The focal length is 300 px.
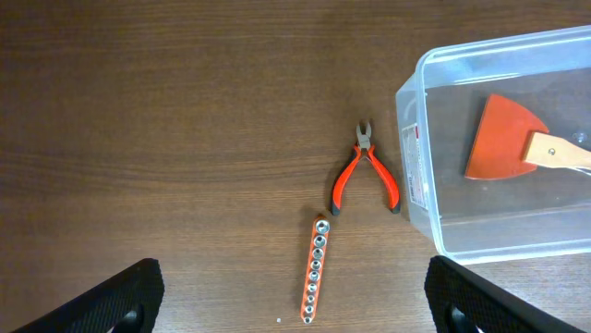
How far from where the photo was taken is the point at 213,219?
0.359 m

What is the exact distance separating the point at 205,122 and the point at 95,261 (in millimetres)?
216

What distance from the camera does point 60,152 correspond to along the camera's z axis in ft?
1.192

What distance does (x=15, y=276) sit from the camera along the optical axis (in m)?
0.365

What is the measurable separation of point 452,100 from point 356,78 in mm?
115

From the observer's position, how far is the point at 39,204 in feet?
1.193

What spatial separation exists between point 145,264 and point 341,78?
1.033ft

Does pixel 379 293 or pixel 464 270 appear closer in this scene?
pixel 464 270

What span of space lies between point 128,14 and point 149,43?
0.044 m

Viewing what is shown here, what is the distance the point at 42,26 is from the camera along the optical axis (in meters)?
0.364

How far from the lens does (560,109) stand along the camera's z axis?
348 mm

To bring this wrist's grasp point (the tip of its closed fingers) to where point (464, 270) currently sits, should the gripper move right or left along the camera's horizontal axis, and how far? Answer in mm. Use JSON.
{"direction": "right", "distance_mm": 46}

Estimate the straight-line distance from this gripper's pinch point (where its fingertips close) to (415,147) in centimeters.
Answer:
22.8

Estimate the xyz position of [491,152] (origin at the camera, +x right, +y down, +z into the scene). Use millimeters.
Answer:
(227, -17, 346)

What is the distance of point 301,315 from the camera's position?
351 mm

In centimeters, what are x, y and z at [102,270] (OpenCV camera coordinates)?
(-23.6, 12.6, 36.2)

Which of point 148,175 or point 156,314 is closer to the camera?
point 156,314

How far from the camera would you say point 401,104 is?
0.340 metres

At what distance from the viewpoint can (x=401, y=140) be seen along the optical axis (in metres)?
0.346

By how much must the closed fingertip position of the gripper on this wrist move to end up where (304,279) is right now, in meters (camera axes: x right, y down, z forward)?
(0.010, 0.100, 0.261)

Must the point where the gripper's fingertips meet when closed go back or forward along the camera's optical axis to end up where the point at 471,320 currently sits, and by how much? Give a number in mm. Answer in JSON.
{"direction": "back", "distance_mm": 21}

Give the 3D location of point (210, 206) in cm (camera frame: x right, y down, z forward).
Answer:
(-10.4, 4.7, 35.9)

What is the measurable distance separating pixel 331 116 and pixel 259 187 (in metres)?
0.120

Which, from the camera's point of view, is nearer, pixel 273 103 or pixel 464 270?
pixel 464 270

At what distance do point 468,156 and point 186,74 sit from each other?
350mm
